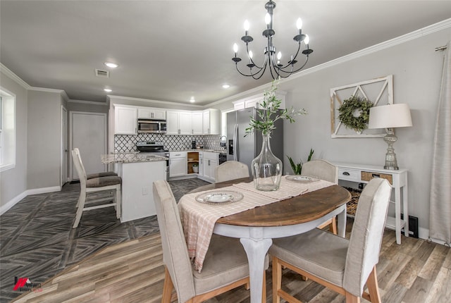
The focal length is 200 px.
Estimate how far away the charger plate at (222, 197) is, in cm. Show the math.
Edge pixels: (195, 199), (243, 195)
True size ≈ 32.9 cm
Apparent size = √((243 − 195)² + (199 − 195)²) = 48 px
Depth = focal length × true size ÷ apparent size = 200 × 32.9 ÷ 48 = 137.1 cm
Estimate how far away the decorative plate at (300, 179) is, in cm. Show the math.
Edge pixels: (285, 177), (319, 180)
True size ≈ 32.6 cm
Apparent size = √((319 − 285)² + (180 − 177)²) = 34 px
Depth = focal length × true size ÷ apparent size = 200 × 32.6 ÷ 34 = 191.8 cm
